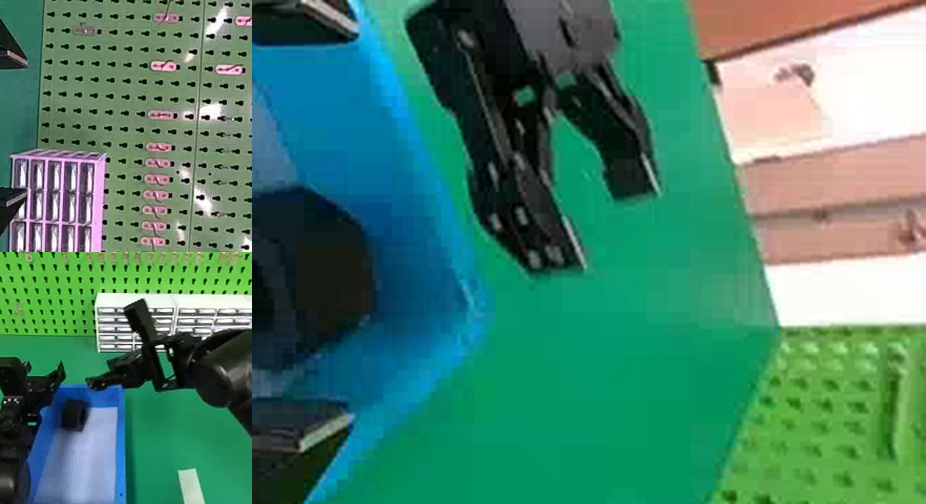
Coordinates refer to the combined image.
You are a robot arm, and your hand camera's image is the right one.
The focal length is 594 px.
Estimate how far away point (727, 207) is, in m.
1.004
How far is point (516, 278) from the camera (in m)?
0.561
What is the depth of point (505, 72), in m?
0.225
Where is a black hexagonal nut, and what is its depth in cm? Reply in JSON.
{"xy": [289, 278], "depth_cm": 31.2}
